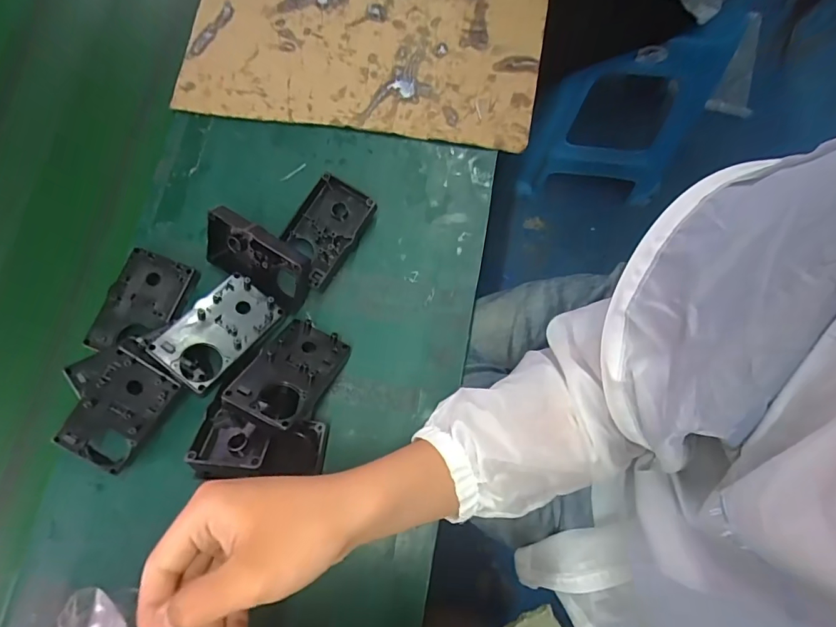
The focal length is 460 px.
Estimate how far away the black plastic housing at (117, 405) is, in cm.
38.2
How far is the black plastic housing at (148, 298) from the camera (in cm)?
42.2
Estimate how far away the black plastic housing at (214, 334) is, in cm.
39.4
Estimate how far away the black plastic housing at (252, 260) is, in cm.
41.9
